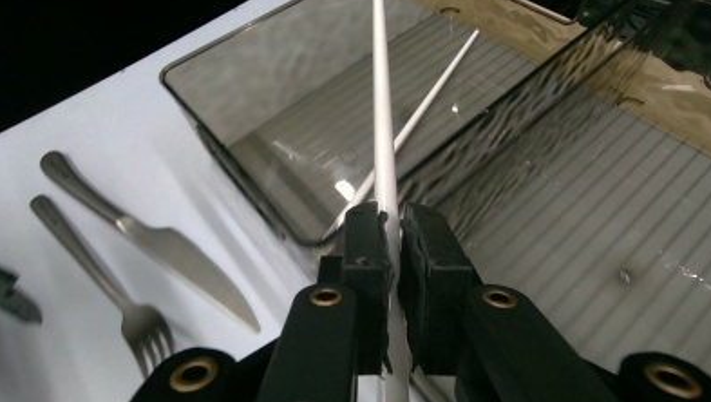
Q1. Distance to the spot at (49, 76) exceeds distance to the spot at (411, 113) by how much?
[a] 0.069 m [b] 0.038 m [c] 0.126 m
A1. a

Q2. camera to the spot at (283, 201) distance pls
[a] 0.186 m [b] 0.264 m
A2. b

Q3. Who is nearer to the camera, the spot at (228, 95) or the spot at (489, 203)?
[a] the spot at (228, 95) [b] the spot at (489, 203)
A3. b

Q4. Between the spot at (283, 201) and the spot at (49, 76), what's the distance?
[a] 0.407 m [b] 0.196 m [c] 0.282 m [d] 0.586 m
A4. c

Q5. Report the depth value at the spot at (502, 82).
[a] 0.075 m [b] 0.302 m [c] 0.151 m
A5. b

Q6. Compute the norm of the vector from the spot at (489, 203) to the spot at (502, 82).
[a] 0.043 m [b] 0.121 m [c] 0.026 m [d] 0.072 m
A6. b

